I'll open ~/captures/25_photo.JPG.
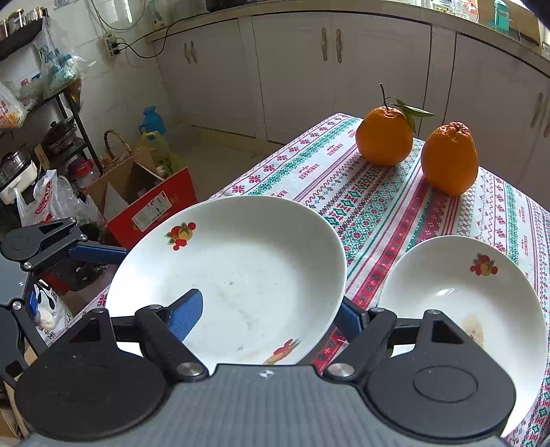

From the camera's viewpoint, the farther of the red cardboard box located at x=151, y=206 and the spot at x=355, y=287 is the red cardboard box located at x=151, y=206.
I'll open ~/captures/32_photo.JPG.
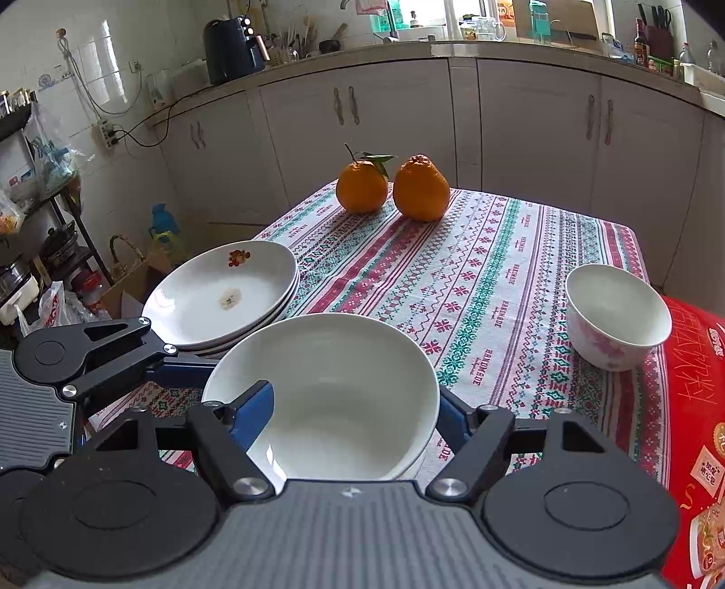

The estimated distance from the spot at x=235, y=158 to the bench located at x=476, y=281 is 1411 mm.
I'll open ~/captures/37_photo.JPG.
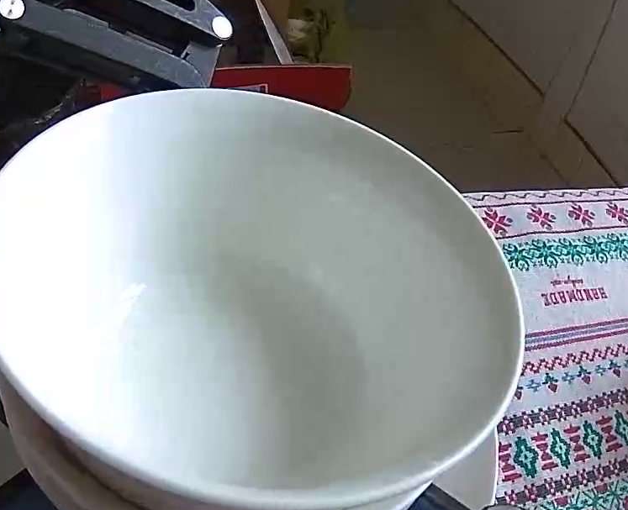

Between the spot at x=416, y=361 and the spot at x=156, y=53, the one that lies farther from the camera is the spot at x=156, y=53.
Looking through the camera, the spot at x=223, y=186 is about 147 mm away.
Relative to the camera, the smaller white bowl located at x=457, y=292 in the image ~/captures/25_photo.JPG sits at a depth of 183 mm.
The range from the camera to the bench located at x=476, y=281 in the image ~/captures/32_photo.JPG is 347 mm.
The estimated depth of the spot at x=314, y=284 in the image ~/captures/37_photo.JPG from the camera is 150 mm.
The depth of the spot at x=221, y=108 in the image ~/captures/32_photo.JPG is 1207 mm.
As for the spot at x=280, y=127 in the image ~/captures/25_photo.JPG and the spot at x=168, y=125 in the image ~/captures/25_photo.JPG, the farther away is the spot at x=168, y=125 in the image ~/captures/25_photo.JPG.
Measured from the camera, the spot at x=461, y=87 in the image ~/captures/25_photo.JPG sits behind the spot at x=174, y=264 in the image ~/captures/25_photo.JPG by 358 mm.
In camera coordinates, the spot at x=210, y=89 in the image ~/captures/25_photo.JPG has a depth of 1261 mm.
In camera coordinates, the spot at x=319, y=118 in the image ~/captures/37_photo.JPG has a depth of 147 mm.
